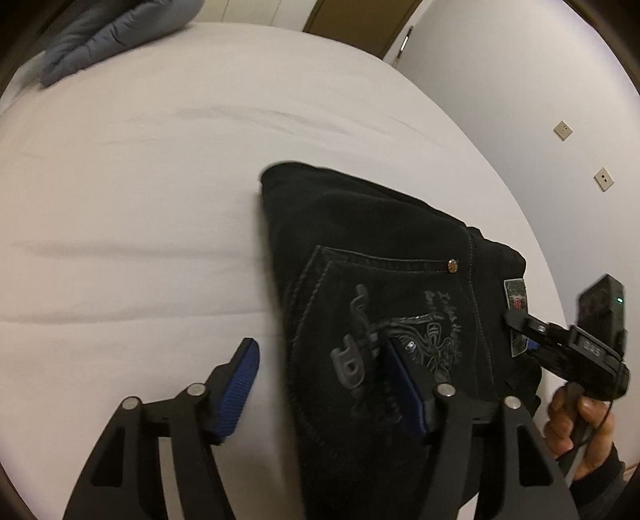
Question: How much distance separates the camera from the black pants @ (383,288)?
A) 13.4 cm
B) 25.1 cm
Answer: A) 13.4 cm

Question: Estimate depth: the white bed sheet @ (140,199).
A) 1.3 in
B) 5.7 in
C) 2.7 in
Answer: B) 5.7 in

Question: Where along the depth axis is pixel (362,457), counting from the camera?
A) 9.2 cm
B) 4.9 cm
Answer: A) 9.2 cm

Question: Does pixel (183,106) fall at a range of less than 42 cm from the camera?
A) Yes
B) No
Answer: A) Yes

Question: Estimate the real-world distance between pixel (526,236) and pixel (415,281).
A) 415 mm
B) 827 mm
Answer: A) 415 mm

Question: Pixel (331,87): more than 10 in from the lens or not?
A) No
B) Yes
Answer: B) Yes

